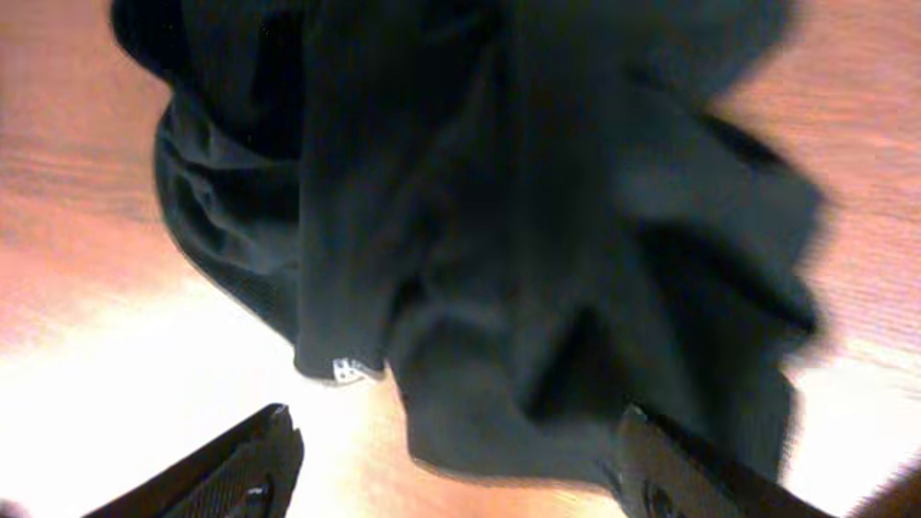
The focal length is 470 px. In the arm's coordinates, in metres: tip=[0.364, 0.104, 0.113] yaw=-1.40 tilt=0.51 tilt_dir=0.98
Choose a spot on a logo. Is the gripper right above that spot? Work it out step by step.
Logo: pixel (346, 370)
Going straight down, the gripper lands at: (532, 347)
Gap right in the picture ≈ -0.080 m
Gap up in the picture ≈ -0.021 m
Picture right, in the arm's axes = (cos(yaw), sin(yaw)) = (cos(-1.40), sin(-1.40)) = (0.170, -0.985)
Picture up, in the arm's axes = (-sin(yaw), cos(yaw)) = (0.985, 0.170)
Move = gap right * picture right + gap up * picture up = -0.080 * (0.170, -0.985) + (-0.021) * (0.985, 0.170) = (-0.034, 0.075) m
Target = tip + move = (0.364, 0.104) + (-0.034, 0.075) = (0.330, 0.179) m
Distance to move = sqrt((-0.034)^2 + 0.075^2) = 0.082 m
Lined up (within 0.02 m)? 0.082 >= 0.02, so no
